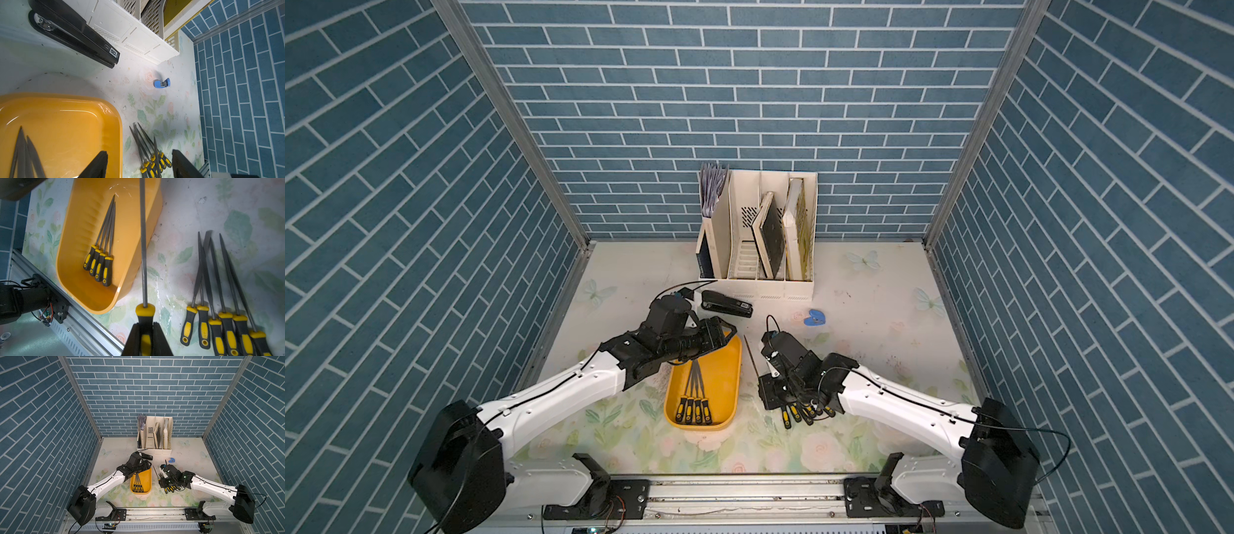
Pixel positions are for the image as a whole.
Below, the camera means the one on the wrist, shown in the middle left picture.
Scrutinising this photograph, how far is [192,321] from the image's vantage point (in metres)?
0.163

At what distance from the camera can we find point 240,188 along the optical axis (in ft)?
0.479

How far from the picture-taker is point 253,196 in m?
0.141

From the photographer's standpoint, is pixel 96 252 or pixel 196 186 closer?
pixel 196 186

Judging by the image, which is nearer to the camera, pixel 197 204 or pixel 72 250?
pixel 197 204

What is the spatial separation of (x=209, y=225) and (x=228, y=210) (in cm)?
3.0

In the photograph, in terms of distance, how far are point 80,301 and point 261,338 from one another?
0.277 metres

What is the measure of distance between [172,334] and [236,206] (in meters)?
0.218

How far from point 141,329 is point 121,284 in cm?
7.4

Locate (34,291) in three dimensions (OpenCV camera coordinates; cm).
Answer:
(-30.6, 6.0, 28.3)

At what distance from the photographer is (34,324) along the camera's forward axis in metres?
0.362

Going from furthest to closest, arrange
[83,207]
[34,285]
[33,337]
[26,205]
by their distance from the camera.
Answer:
[26,205] → [33,337] → [34,285] → [83,207]

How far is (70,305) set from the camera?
0.954ft

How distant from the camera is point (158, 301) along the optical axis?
0.635 ft

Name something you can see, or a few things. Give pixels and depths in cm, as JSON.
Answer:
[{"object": "shallow yellow-orange plastic storage box", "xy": [72, 286], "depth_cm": 20.3}]

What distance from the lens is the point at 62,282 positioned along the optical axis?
0.198 meters

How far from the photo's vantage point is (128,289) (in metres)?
0.194

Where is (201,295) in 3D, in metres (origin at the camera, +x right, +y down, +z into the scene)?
(0.097, 0.040, 0.165)
